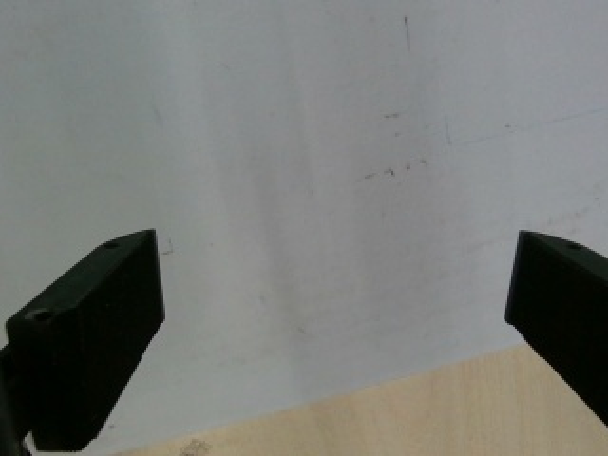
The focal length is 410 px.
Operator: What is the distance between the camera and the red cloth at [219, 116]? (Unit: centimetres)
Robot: red cloth not found
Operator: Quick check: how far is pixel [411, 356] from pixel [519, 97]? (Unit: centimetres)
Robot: 15.1 centimeters
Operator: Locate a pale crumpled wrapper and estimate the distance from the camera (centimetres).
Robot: not found
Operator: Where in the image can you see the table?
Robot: [447, 407]
